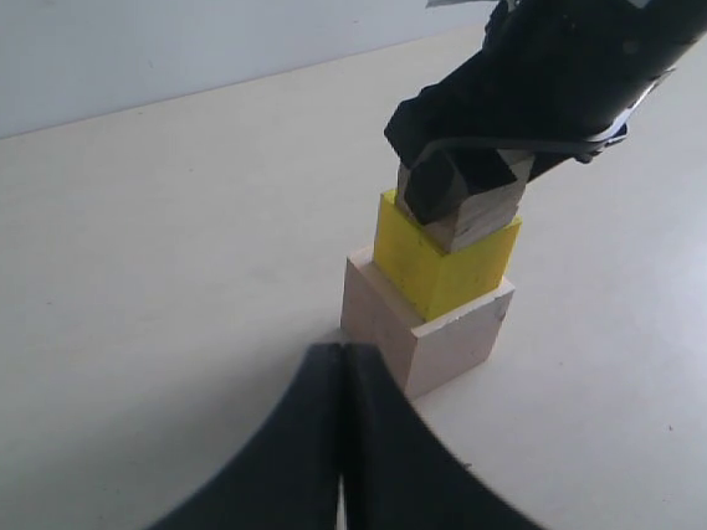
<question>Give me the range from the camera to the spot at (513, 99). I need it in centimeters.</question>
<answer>Roughly 26.8 centimetres from the viewpoint.</answer>
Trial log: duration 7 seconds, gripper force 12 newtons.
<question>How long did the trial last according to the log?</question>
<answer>The trial lasted 7 seconds.</answer>
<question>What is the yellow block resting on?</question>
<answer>The yellow block is resting on a pale pinkish wooden block.</answer>
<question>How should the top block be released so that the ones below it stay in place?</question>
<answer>Open the gripper slowly, without sideways pushing.</answer>
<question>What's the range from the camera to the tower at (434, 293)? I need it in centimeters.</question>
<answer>35.4 centimetres.</answer>
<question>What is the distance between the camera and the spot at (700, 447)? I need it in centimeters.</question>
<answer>Depth: 42.4 centimetres.</answer>
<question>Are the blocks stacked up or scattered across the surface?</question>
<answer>The blocks are stacked up on top of one another.</answer>
